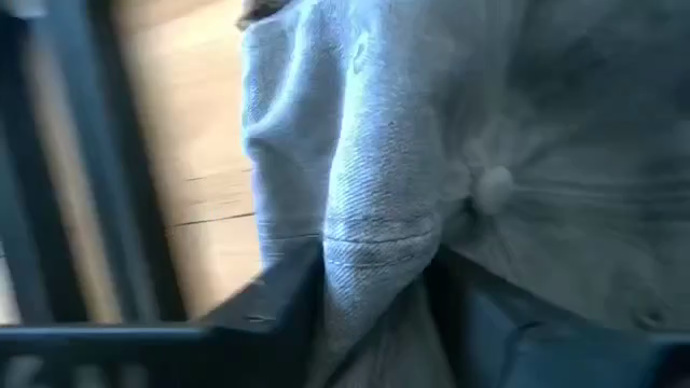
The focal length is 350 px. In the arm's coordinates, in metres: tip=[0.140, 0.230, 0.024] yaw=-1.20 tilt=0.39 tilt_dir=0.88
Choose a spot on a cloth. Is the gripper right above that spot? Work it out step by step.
Cloth: at (372, 291)
Where the gripper would land: (379, 258)
Offset right in the picture ≈ 0.001 m
Offset up in the picture ≈ -0.003 m
Picture right, in the arm's axes = (cos(yaw), sin(yaw)) = (cos(-1.20), sin(-1.20)) = (0.362, -0.932)
Picture up, in the arm's axes = (-sin(yaw), cos(yaw)) = (0.932, 0.362)
Move = offset right × picture right + offset up × picture up = 0.001 × (0.362, -0.932) + (-0.003) × (0.932, 0.362) = (-0.002, -0.002) m
Target = tip + move = (0.140, 0.230) + (-0.002, -0.002) = (0.138, 0.228) m
Distance to move = √((-0.002)² + (-0.002)²) = 0.003 m
Lined up (within 0.02 m)? 0.003 < 0.02, so yes
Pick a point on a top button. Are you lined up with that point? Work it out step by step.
Top button: at (491, 188)
Where the gripper would land: (379, 258)
Offset right in the picture ≈ 0.035 m
Offset up in the picture ≈ 0.022 m
Picture right, in the arm's axes = (cos(yaw), sin(yaw)) = (cos(-1.20), sin(-1.20)) = (0.362, -0.932)
Picture up, in the arm's axes = (-sin(yaw), cos(yaw)) = (0.932, 0.362)
Move = offset right × picture right + offset up × picture up = 0.035 × (0.362, -0.932) + 0.022 × (0.932, 0.362) = (0.033, -0.025) m
Target = tip + move = (0.140, 0.230) + (0.033, -0.025) = (0.173, 0.205) m
Distance to move = √(0.033² + (-0.025)²) = 0.041 m
Lined up (within 0.02 m)? 0.041 ≥ 0.02, so no
